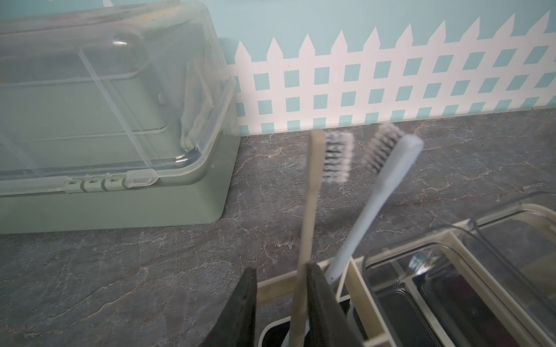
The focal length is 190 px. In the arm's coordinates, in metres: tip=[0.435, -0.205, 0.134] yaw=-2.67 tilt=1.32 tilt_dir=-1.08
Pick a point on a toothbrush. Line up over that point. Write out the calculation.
Toothbrush: pixel (394, 148)
Going straight down, the gripper lands at: (283, 293)
Offset right in the image ≈ 0.048 m
Offset up in the image ≈ 0.022 m
Image right, in the arm's axes = (cos(yaw), sin(yaw)) = (cos(-2.67), sin(-2.67)) = (-0.891, -0.454)
Image up, in the arm's axes = (-sin(yaw), cos(yaw)) = (0.454, -0.891)
Move = offset right × image right + offset up × image up = 0.048 × (-0.891, -0.454) + 0.022 × (0.454, -0.891) = (-0.033, -0.041) m
Goal = tip + move = (0.435, -0.205) + (-0.033, -0.041) = (0.402, -0.246) m
Distance to move = √((-0.033)² + (-0.041)²) = 0.053 m
Lined up before moving (within 0.02 m)? 0.053 ≥ 0.02, so no
